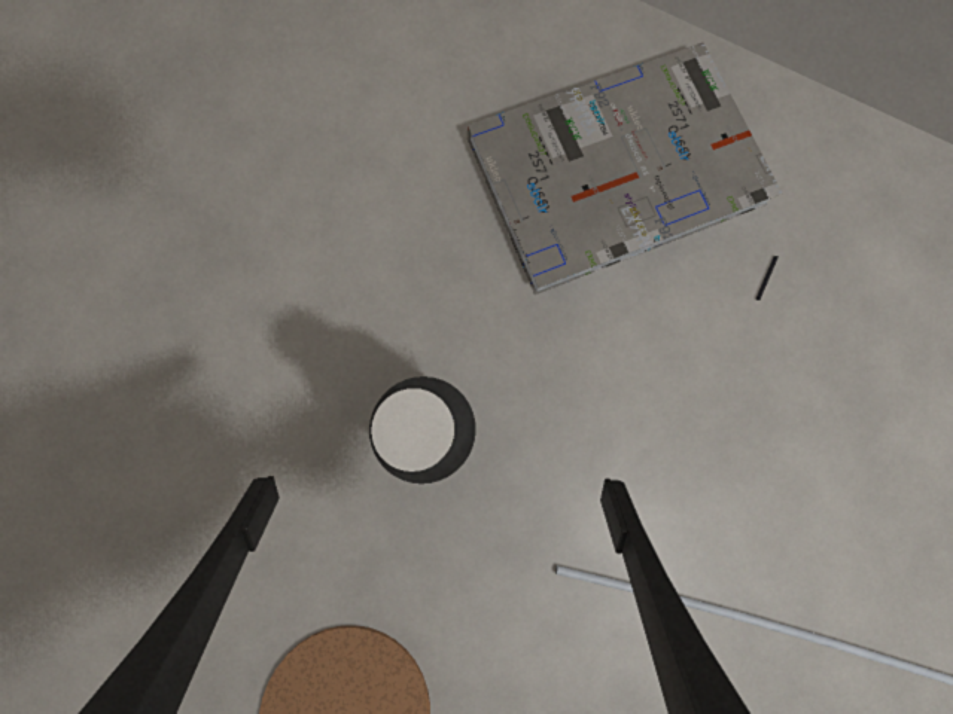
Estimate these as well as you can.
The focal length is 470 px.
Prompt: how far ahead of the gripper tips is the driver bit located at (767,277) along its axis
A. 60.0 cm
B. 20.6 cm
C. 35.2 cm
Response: B. 20.6 cm

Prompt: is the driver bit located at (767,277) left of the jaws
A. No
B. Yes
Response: A. No

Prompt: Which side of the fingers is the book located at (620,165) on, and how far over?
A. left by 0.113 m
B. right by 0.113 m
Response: B. right by 0.113 m

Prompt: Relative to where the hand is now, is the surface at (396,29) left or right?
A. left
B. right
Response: A. left

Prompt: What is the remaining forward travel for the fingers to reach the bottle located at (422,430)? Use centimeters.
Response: 2.2 cm

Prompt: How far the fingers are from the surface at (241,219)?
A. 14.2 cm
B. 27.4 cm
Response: B. 27.4 cm

